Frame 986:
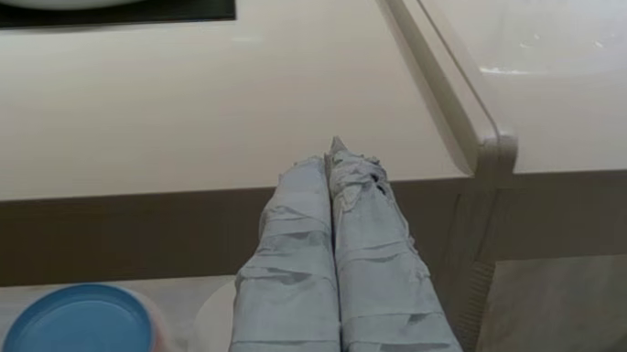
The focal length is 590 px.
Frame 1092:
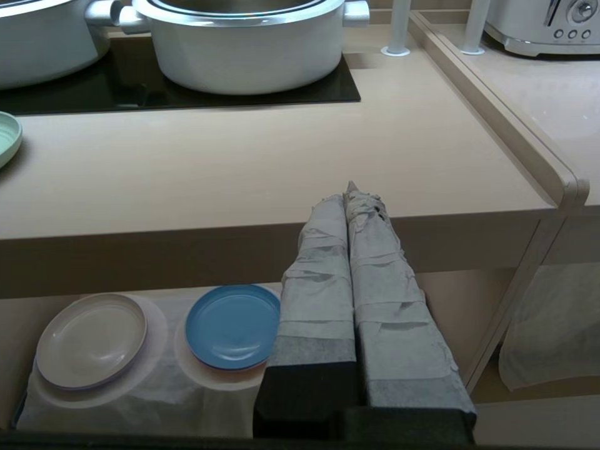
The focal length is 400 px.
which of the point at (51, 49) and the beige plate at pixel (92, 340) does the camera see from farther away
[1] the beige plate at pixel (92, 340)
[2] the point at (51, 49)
1
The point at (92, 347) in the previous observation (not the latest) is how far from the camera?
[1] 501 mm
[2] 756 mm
2
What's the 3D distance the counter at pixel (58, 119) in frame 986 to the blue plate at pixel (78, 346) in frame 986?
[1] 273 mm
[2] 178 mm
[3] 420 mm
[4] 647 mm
3
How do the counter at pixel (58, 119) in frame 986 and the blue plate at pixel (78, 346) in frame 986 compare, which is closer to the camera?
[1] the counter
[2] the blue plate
1
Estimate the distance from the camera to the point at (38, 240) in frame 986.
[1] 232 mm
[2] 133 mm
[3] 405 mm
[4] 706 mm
3
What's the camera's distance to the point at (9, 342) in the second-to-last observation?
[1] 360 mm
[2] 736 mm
2
